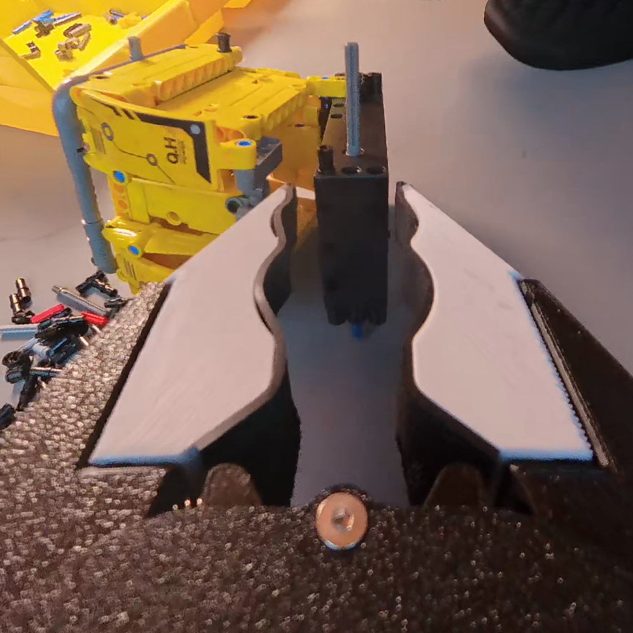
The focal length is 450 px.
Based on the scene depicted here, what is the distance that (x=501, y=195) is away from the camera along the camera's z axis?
0.762 feet

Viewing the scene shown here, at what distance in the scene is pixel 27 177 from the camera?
0.34 meters

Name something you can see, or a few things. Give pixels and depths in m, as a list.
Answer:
- grey table (542, 224): 0.218 m
- yellow brick model (180, 144): 0.140 m
- grey axle (351, 104): 0.134 m
- black block (352, 224): 0.139 m

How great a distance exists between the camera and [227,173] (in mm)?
148

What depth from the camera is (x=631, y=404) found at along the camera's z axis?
0.07 meters

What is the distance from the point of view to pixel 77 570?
0.188 feet

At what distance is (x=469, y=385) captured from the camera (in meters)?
0.07

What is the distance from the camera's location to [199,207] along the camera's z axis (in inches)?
6.20

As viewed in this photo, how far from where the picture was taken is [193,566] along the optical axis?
0.06 metres
